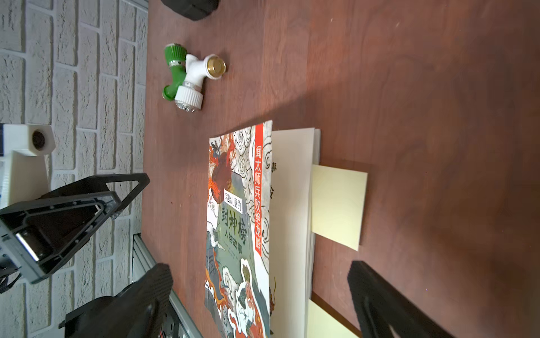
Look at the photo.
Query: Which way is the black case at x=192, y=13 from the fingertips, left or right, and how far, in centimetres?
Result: left by 10.6
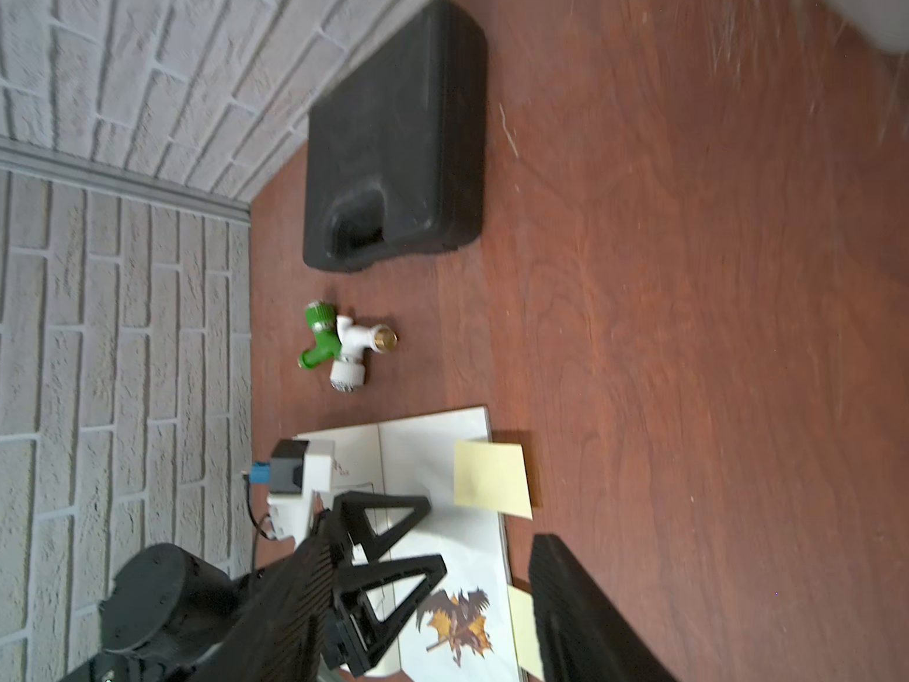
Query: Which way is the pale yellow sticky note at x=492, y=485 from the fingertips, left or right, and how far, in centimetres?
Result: right by 4.7
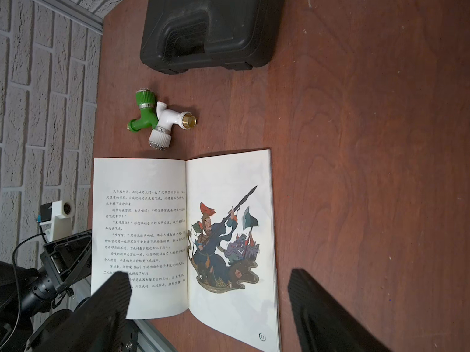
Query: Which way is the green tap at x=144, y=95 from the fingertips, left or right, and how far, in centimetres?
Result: left by 13.9
